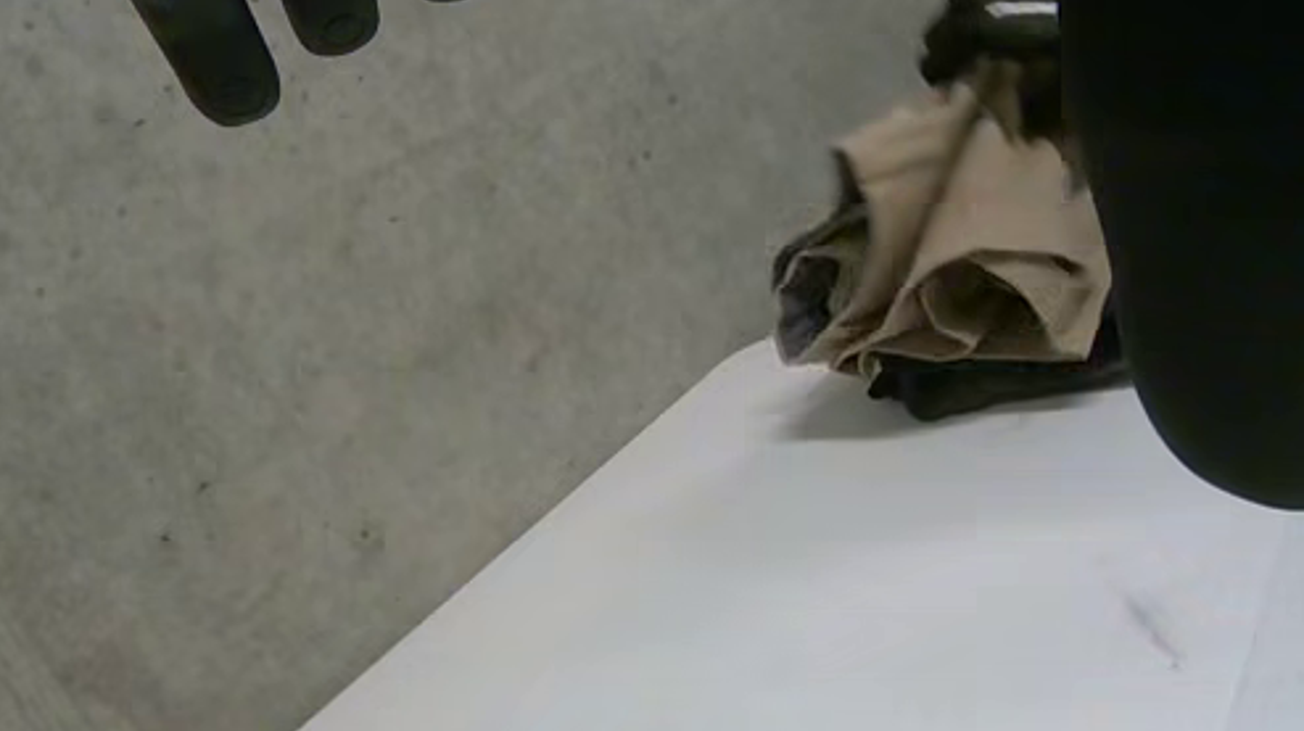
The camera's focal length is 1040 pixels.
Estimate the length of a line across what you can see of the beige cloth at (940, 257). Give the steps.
True size ≈ 16.6 cm
Edge pixels: (932, 96), (946, 359)
Size in the image = √((946 - 932)² + (359 - 96)²) = 263 px
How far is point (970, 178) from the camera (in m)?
0.602
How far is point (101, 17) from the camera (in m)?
0.659
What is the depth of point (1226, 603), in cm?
38.9
